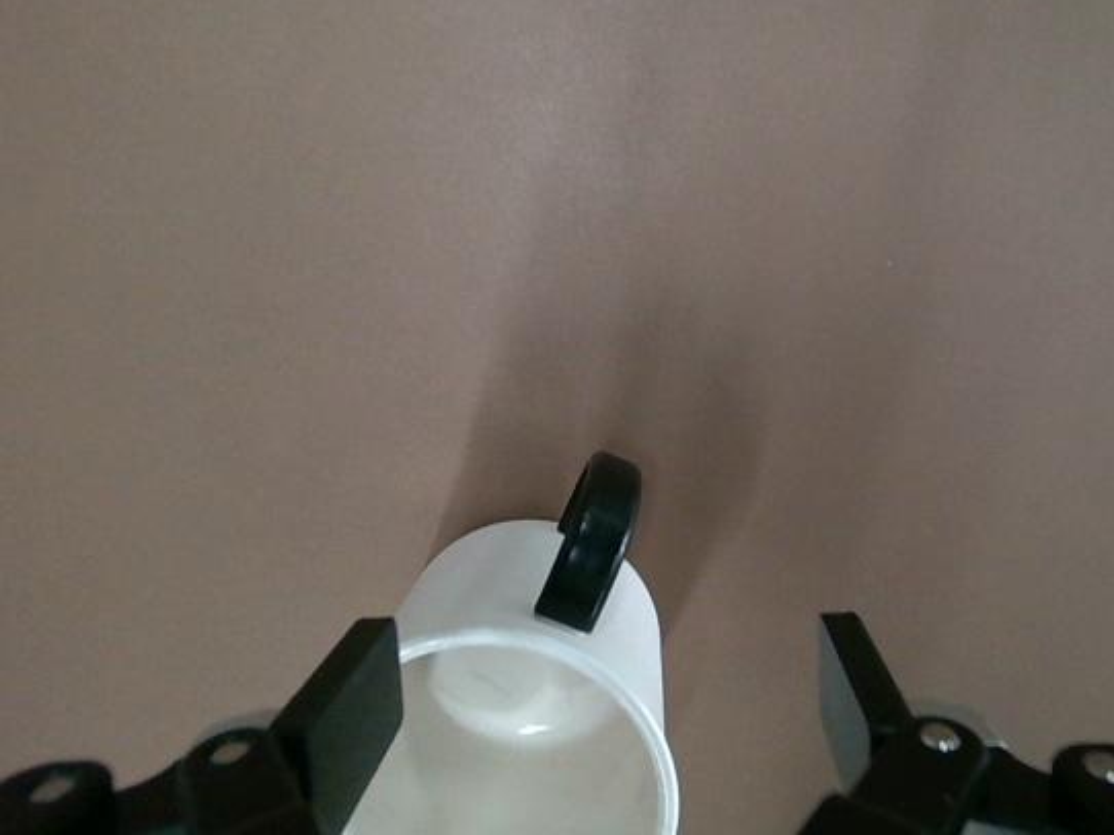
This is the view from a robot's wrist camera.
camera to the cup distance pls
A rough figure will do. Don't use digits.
twenty centimetres
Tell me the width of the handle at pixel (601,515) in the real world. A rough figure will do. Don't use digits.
two centimetres
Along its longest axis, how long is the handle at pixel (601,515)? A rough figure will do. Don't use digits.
five centimetres
